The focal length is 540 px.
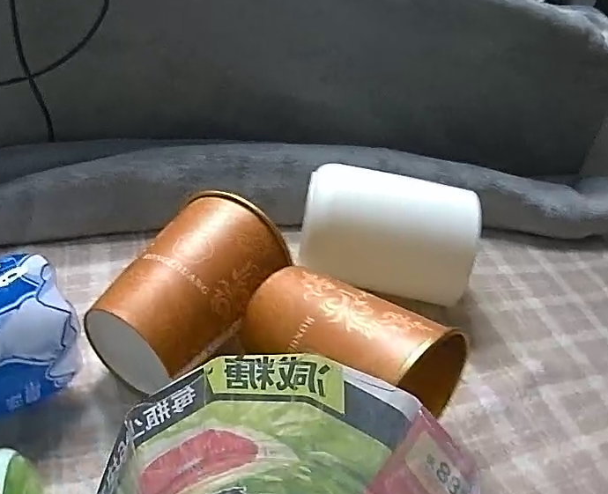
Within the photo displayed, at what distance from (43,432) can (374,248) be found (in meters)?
0.19

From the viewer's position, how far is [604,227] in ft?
1.51

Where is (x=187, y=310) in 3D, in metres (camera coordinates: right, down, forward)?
(-0.048, 0.025, 0.221)

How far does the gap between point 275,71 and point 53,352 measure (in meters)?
0.25

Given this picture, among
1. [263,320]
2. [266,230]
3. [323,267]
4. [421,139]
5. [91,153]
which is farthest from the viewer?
[421,139]

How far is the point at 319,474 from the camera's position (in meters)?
0.09

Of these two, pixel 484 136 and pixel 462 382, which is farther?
pixel 484 136

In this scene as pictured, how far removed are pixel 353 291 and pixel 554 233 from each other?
0.969 feet

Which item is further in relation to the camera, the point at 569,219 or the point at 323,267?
the point at 569,219

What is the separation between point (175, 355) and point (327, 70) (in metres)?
0.25

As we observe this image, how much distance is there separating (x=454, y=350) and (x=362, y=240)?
0.294ft

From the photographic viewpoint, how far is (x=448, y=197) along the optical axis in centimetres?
30.6

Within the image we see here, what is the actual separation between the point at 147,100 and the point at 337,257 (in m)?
0.17

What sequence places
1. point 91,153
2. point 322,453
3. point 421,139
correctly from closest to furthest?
point 322,453, point 91,153, point 421,139

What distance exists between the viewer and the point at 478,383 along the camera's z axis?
0.29 metres

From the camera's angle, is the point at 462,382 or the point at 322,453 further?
the point at 462,382

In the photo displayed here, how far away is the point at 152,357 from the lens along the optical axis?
0.21 meters

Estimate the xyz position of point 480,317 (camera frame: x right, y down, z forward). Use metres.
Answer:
(0.115, 0.042, 0.340)

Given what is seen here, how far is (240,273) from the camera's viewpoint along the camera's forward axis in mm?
242

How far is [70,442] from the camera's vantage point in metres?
0.21

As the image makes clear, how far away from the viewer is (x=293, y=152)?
0.38 metres

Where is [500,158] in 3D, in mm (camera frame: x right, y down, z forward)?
(178, -88, 475)

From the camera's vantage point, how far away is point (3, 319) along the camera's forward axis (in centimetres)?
18.7
